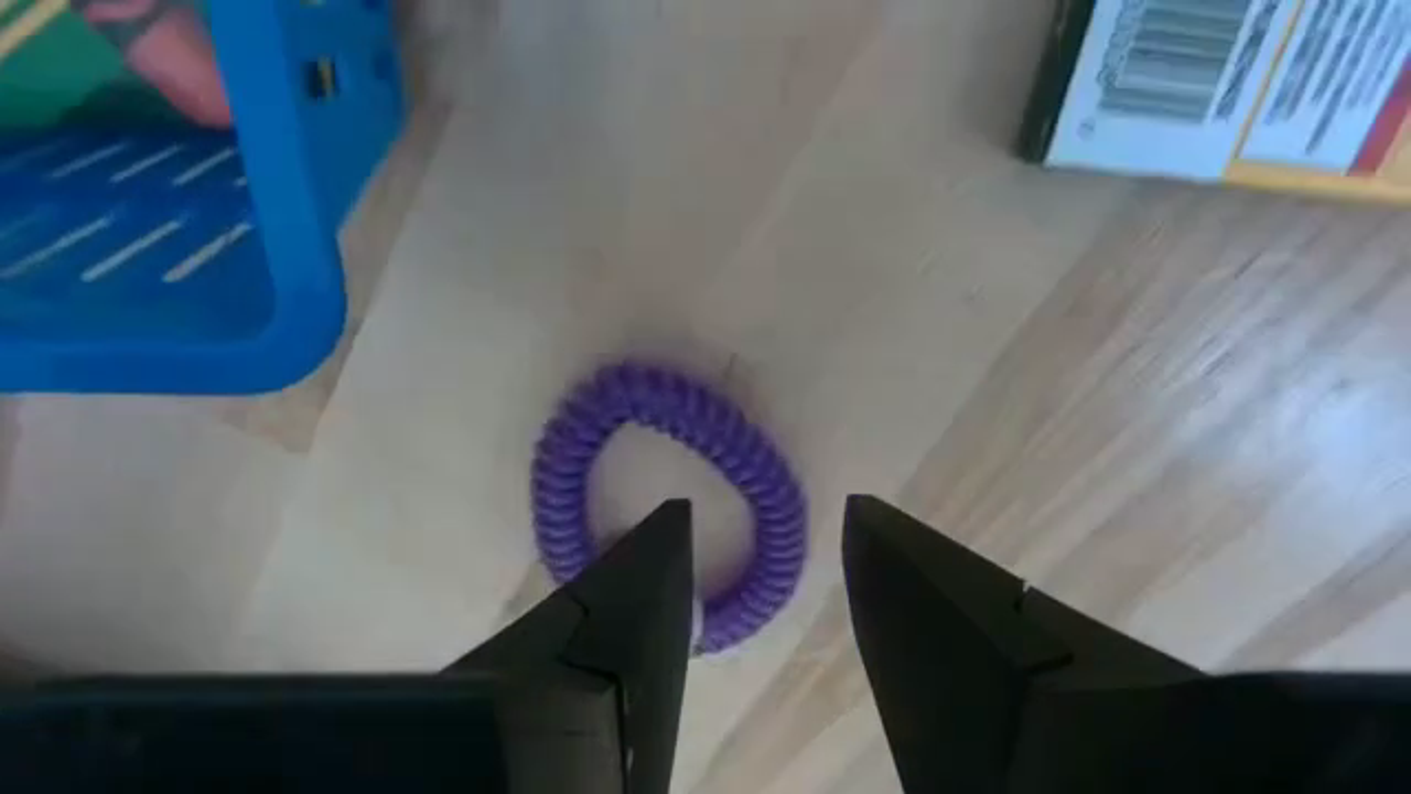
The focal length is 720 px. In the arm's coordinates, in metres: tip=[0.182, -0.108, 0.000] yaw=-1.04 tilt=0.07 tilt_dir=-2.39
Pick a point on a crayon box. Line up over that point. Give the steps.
Crayon box: pixel (1235, 89)
Where the gripper would land: (769, 493)
Offset right in the picture ~ 0.055 m
Offset up in the picture ~ 0.062 m
Picture right, in the arm's axes = (cos(yaw), sin(yaw)) = (cos(-1.04), sin(-1.04)) = (0.506, -0.862)
Picture up, in the arm's axes = (-sin(yaw), cos(yaw)) = (0.862, 0.506)
Move = offset right * picture right + offset up * picture up = 0.055 * (0.506, -0.862) + 0.062 * (0.862, 0.506) = (0.081, -0.016) m
Target = tip + move = (0.182, -0.108) + (0.081, -0.016) = (0.263, -0.124) m
Length of the move = sqrt(0.081**2 + (-0.016)**2) = 0.083 m
Already lined up (within 0.02 m)? 0.083 >= 0.02, so no
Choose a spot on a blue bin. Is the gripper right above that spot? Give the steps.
Blue bin: pixel (164, 210)
Where the gripper would land: (769, 493)
Offset right in the picture ~ -0.074 m
Offset up in the picture ~ 0.050 m
Picture right, in the arm's axes = (cos(yaw), sin(yaw)) = (cos(-1.04), sin(-1.04)) = (0.506, -0.862)
Picture up, in the arm's axes = (-sin(yaw), cos(yaw)) = (0.862, 0.506)
Move = offset right * picture right + offset up * picture up = -0.074 * (0.506, -0.862) + 0.050 * (0.862, 0.506) = (0.006, 0.089) m
Target = tip + move = (0.182, -0.108) + (0.006, 0.089) = (0.188, -0.019) m
Length of the move = sqrt(0.006**2 + 0.089**2) = 0.089 m
Lined up (within 0.02 m)? 0.089 >= 0.02, so no
